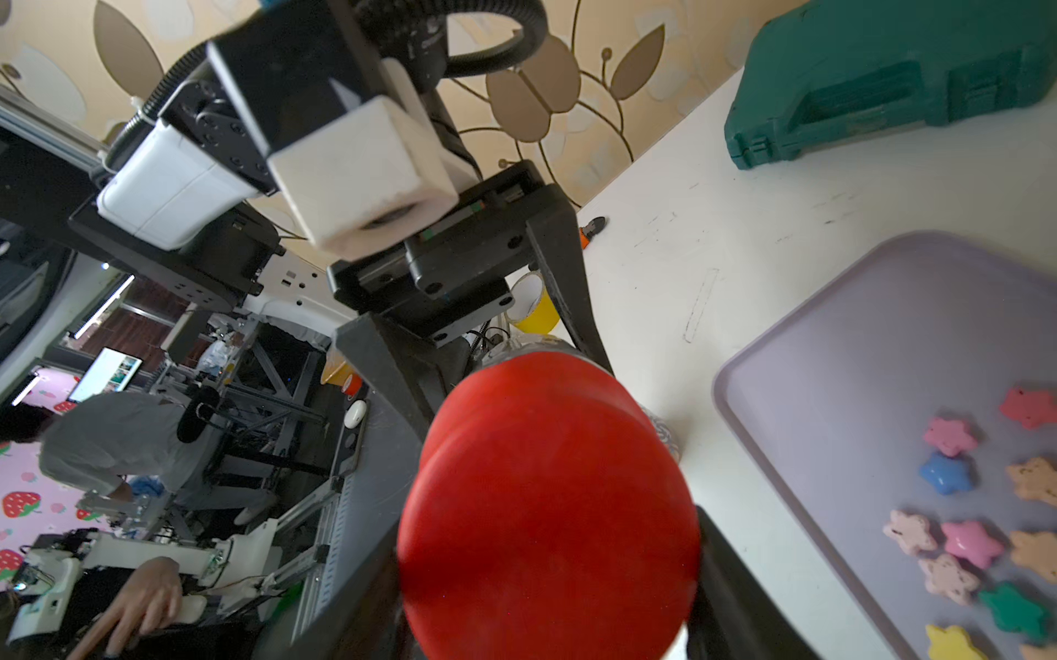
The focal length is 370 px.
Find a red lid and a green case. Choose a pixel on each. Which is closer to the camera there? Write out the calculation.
Red lid: pixel (555, 534), depth ≈ 8.1 cm
Green case: pixel (853, 67), depth ≈ 35.4 cm
Compare the depths: 8.1 < 35.4
Closer to the camera: red lid
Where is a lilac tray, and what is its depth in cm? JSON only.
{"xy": [930, 328], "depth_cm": 27.1}
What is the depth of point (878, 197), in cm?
33.7
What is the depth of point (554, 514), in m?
0.081
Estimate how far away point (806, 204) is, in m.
0.380
